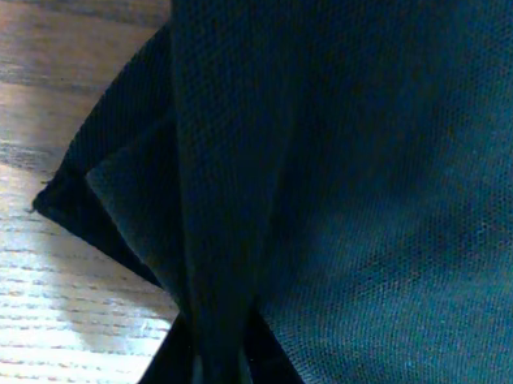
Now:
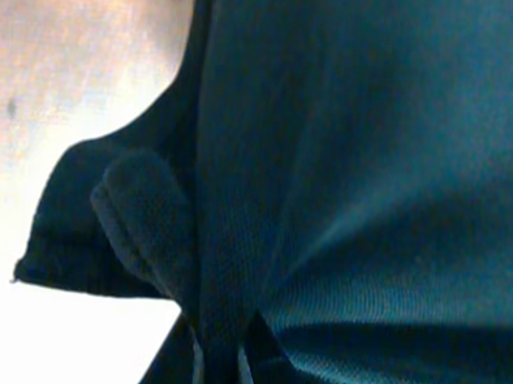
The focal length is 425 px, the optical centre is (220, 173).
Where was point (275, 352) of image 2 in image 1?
on the gripper
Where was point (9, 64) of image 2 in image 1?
out of view
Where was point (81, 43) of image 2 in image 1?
out of view
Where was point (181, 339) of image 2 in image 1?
on the gripper
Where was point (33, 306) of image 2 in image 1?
out of view
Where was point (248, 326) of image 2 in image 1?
on the gripper
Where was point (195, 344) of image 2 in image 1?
on the gripper
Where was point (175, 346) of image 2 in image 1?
on the gripper
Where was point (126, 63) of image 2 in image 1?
out of view
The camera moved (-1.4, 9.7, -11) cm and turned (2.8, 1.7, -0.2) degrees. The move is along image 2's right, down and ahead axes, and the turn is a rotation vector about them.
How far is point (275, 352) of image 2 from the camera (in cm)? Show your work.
Same point in image 1: it moves with the camera, so can't triangulate
Estimated depth: about 7.0 cm
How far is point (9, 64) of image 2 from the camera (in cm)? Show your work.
Same point in image 1: out of view, so can't triangulate
Estimated depth: about 20.3 cm
